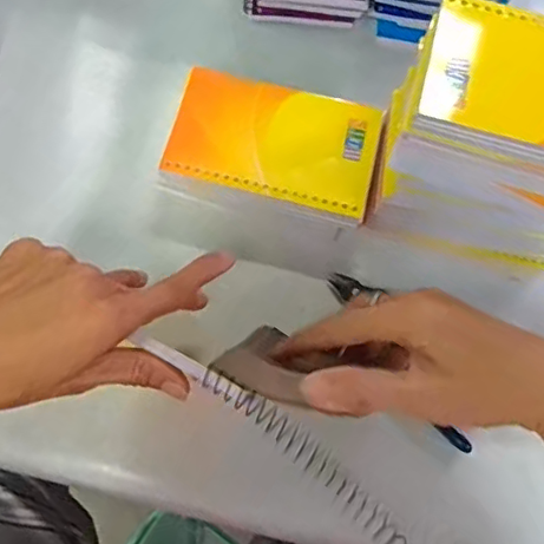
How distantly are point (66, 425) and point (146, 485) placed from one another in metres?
0.058

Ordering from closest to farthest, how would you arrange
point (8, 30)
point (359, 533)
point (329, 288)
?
point (359, 533), point (329, 288), point (8, 30)

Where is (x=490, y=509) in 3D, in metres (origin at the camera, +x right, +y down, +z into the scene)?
(0.123, 0.133, 0.397)

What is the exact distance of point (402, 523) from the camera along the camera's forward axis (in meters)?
0.398

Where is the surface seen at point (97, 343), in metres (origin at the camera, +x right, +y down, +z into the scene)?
(-0.080, 0.032, 0.309)

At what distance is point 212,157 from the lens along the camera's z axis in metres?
0.422

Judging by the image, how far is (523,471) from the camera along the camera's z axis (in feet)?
1.314

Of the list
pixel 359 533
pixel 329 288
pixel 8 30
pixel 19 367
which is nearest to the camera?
pixel 19 367

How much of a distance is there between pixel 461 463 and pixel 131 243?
24.6 centimetres

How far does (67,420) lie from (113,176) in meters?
0.162

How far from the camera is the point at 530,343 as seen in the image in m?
0.309

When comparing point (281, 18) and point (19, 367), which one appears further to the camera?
point (281, 18)

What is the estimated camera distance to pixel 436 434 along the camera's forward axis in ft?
1.352

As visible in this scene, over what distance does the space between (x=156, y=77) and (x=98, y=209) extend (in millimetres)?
111

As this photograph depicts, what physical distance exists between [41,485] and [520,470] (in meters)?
0.414

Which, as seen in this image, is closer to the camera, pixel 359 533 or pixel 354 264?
pixel 359 533

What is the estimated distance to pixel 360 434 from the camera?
0.415 metres

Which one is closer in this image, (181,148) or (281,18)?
(181,148)

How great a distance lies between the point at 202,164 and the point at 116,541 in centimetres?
77.7

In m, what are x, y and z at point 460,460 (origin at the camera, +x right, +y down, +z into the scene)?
(0.109, 0.109, 0.406)

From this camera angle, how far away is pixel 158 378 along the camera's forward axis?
33.8 cm

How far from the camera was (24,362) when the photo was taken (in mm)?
299

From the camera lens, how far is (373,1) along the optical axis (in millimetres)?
494
